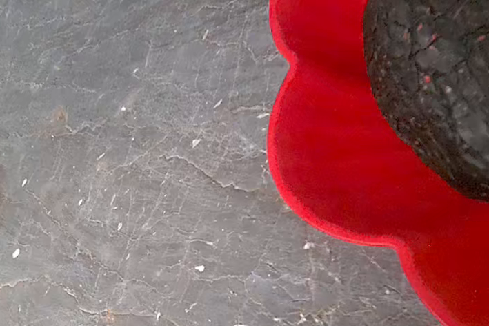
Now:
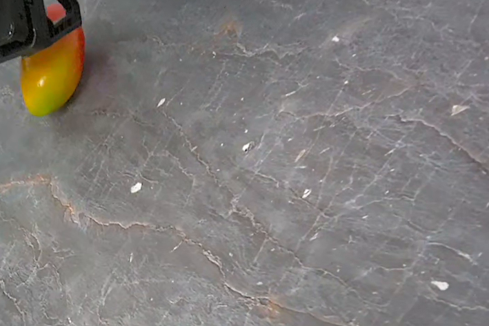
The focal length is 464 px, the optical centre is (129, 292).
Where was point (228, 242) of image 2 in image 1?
[78, 276]
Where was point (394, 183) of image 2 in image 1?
[167, 204]
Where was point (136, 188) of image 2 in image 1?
[16, 253]
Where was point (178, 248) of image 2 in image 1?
[48, 291]
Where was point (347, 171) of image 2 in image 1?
[141, 203]
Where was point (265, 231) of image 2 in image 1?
[99, 262]
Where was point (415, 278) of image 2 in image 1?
[186, 268]
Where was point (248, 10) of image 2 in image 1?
[69, 99]
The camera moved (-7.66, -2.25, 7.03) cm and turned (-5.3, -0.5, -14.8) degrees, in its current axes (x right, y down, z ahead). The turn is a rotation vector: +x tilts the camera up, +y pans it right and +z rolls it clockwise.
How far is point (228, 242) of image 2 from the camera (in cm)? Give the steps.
Match in image 1: (78, 276)
Lens distortion: small
Corrected for the turn = (78, 276) rotated by (5.3, 0.5, 14.8) degrees = (93, 221)
Disparity in x = 93 − 228 = -135 px
Pixels from centre = 93 − 129 = -36 px
Depth = (focal length × move right − pixels from centre × move ahead) ÷ disparity = (464 × (-7.66) − (-36) × 7.03) ÷ (-135) = (-3554.24 − (-253.08)) ÷ (-135) = -3301.16 ÷ (-135) = 24.5 cm
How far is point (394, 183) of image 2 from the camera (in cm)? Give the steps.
Match in image 1: (167, 204)
Lens distortion: small, but non-square pixels can throw off triangulation
Estimated depth ≈ 20.6 cm
